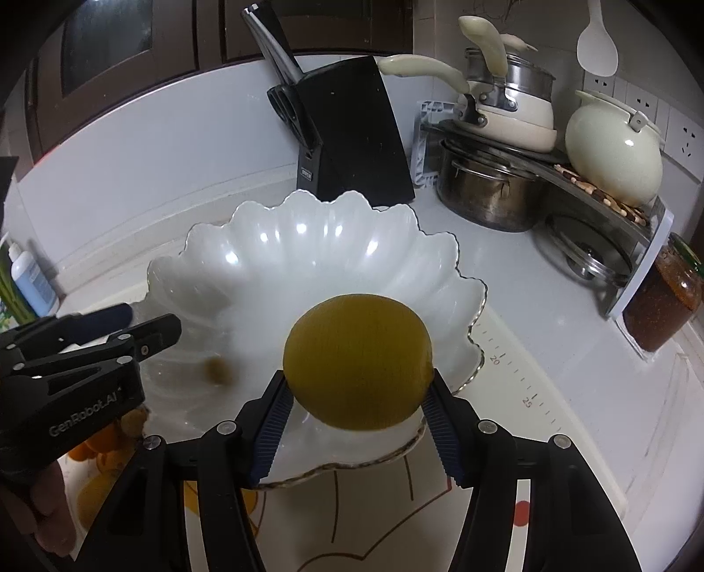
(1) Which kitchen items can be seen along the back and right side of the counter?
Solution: Knife block, pots, pan, lids, jar
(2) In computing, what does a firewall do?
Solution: It monitors network traffic and blocks connections that its rules don't allow.
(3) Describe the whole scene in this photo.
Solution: A black gripper holds a round yellow fruit over a white scalloped bowl on a kitchen counter. Another gripper reaches in from the left, with a hand near it and some orange and yellow fruit below. Behind them are a black knife block and a shelf with cream and metal pots.
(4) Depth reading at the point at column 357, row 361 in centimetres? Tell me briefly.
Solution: The depth of the point at column 357, row 361 is 8.5cm.
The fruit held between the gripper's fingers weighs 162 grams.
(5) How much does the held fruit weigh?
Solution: 162 grams
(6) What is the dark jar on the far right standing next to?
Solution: A metal shelf holding cookware
